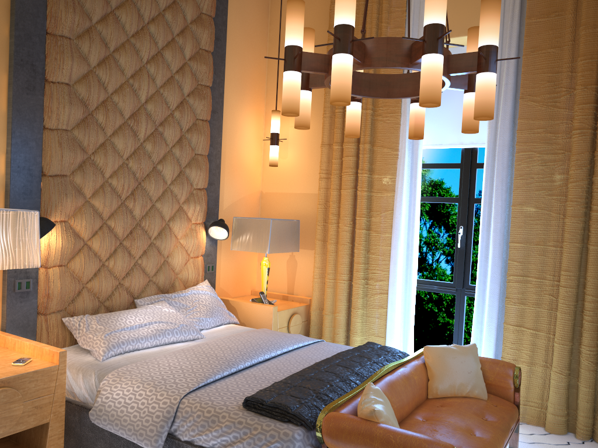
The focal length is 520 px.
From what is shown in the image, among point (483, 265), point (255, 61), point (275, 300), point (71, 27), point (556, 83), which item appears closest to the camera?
point (71, 27)

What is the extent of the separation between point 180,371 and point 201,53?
271 cm

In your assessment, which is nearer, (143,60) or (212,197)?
(143,60)

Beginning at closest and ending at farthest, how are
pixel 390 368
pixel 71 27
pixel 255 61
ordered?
pixel 390 368 → pixel 71 27 → pixel 255 61

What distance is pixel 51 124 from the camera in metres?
3.25

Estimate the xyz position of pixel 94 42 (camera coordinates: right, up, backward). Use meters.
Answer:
(-1.36, 1.28, -3.44)

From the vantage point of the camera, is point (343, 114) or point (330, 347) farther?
point (343, 114)

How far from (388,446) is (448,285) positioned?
8.80ft

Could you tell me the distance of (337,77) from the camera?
2.13 m

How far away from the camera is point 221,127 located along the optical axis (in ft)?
15.2

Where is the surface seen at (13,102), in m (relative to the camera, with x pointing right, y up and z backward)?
(-1.69, 0.78, -3.05)

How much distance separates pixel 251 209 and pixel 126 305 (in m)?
1.77

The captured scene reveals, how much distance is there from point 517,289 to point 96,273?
3.07 meters

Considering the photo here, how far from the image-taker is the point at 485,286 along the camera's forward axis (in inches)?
160

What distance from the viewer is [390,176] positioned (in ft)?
14.4

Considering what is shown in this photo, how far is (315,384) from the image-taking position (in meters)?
2.68

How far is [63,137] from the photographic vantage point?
3298 millimetres

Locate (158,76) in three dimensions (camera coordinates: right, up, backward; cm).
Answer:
(-107, 120, -394)

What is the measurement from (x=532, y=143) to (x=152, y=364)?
3050mm

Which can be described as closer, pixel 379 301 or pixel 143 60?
pixel 143 60

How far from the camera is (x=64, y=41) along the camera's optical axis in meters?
3.27

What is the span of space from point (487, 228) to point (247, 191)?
2.28 m

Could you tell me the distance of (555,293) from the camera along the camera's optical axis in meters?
3.76
